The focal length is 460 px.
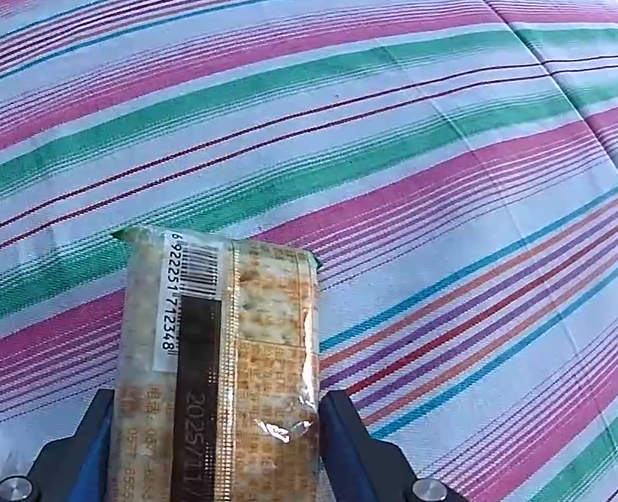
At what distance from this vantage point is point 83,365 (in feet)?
0.379

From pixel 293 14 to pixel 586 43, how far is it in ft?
0.669

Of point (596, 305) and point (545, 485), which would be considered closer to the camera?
point (545, 485)

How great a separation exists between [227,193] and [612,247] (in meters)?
0.165

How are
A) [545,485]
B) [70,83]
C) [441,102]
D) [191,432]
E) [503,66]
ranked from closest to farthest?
[191,432]
[545,485]
[70,83]
[441,102]
[503,66]

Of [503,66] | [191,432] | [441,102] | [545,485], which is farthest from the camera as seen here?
[503,66]

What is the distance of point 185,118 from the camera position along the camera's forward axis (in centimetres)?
15.6

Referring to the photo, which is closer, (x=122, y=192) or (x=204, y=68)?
(x=122, y=192)

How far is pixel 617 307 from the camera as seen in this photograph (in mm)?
160

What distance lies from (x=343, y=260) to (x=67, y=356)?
88mm

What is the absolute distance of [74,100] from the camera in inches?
5.95

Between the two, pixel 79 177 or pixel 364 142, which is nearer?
pixel 79 177

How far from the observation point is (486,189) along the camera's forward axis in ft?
0.549

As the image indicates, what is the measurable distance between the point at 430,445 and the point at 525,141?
0.135m

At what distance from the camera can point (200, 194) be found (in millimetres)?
144

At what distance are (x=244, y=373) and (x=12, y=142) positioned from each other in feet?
0.394

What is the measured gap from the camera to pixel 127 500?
0.081 metres

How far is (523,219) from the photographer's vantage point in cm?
16.7

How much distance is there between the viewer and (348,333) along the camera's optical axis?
0.134 metres

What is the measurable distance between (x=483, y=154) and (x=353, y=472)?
0.136 meters

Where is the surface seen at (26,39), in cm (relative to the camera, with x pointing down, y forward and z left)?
(-9.7, 16.1, 11.9)

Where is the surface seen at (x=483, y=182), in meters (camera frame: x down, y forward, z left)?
(-0.026, 0.169, -0.068)

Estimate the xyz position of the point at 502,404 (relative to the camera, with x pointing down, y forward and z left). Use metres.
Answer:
(0.047, 0.134, -0.064)
